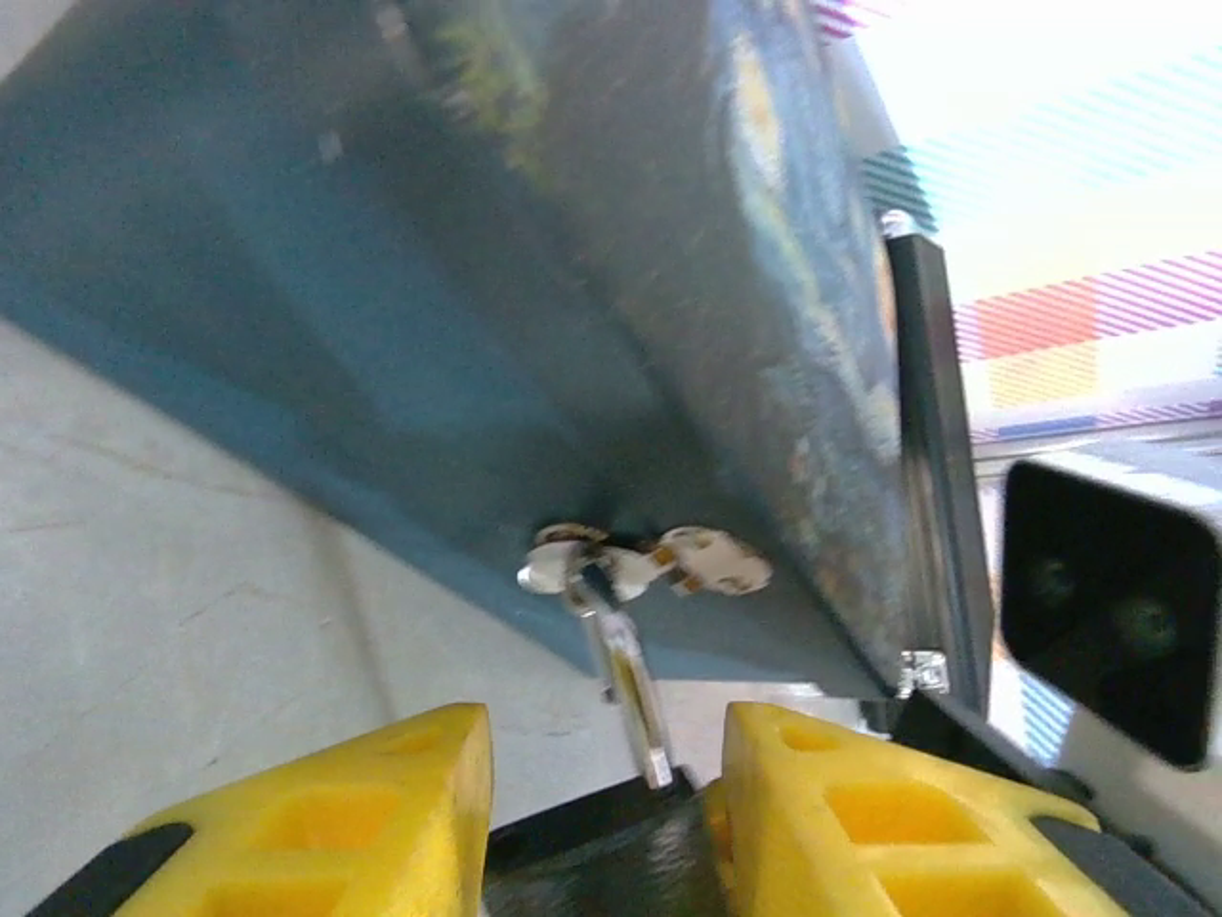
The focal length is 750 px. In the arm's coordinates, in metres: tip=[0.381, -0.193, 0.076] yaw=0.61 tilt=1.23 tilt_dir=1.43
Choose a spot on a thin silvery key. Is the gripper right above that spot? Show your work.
Thin silvery key: at (631, 688)
Where the gripper would land: (295, 736)
Gap right in the picture ≈ 0.011 m
Gap up in the picture ≈ 0.007 m
Picture right, in the arm's axes = (cos(yaw), sin(yaw)) = (cos(0.61), sin(0.61)) = (0.820, 0.573)
Picture up, in the arm's axes = (-sin(yaw), cos(yaw)) = (-0.573, 0.820)
Move = gap right × picture right + gap up × picture up = 0.011 × (0.820, 0.573) + 0.007 × (-0.573, 0.820) = (0.005, 0.012) m
Goal = tip + move = (0.381, -0.193) + (0.005, 0.012) = (0.386, -0.181) m
Distance to move = √(0.005² + 0.012²) = 0.013 m
Lined up (within 0.02 m)? 0.013 < 0.02, so yes
